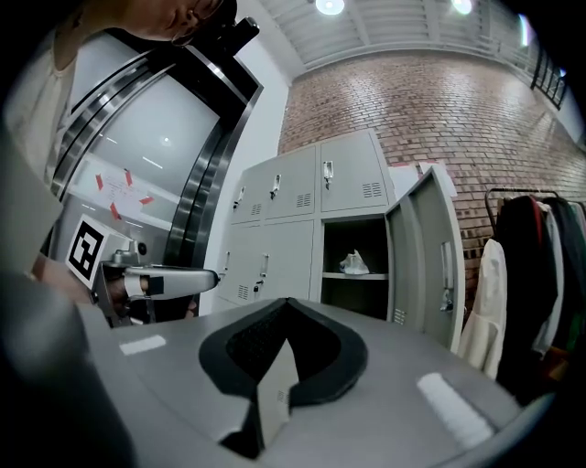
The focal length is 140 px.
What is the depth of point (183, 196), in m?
0.77
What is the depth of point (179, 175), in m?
0.75
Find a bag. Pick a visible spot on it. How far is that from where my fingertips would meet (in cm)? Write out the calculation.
Where the fingertips would meet: pixel (284, 297), depth ≈ 10.7 cm
Bag: pixel (353, 263), depth ≈ 48.5 cm
Ahead = object depth - fingertip depth = 48.5 - 10.7 = 37.8 cm
Right of the fingertips ≈ 23.4 cm
Down from the fingertips ≈ 6.5 cm
Distance = √(ahead² + right² + down²) = √(37.8² + 23.4² + 6.5²) = 44.9 cm
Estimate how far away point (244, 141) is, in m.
1.03
